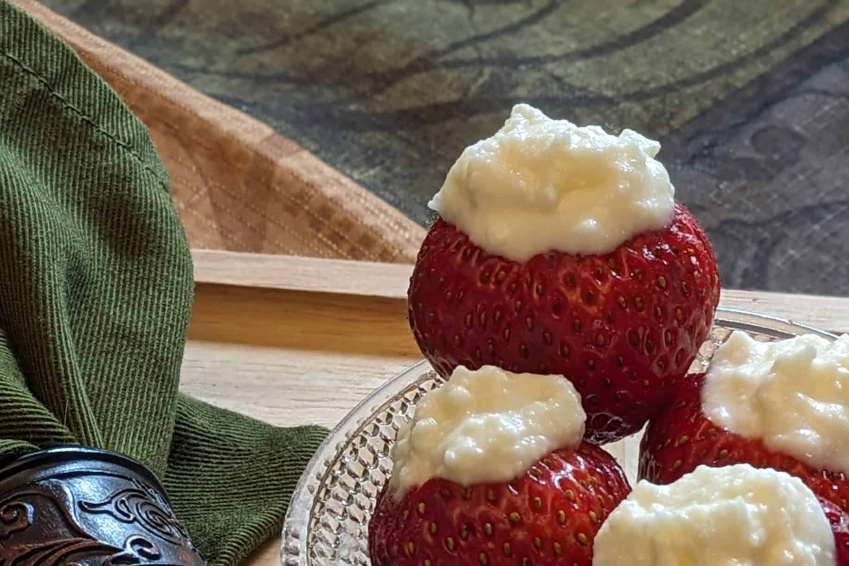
How far would I have to move to get from the spot at pixel (556, 369) to the spot at pixel (111, 282) in a straight line, in inches? Roughly is fine. Return JSON.
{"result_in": 4}

between the red strawberry located at (573, 316) and the spot at pixel (108, 312) which is further from camera
Return JSON.
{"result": "spot at pixel (108, 312)"}

Along the viewing direction, how far away is the spot at pixel (565, 207), in inches? Roughly is fine. Return JSON.
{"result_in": 12}

Could you estimate how far the stuffed strawberry located at (495, 533) is from the camera, in inches? Roughly is fine. Return JSON.
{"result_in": 12}

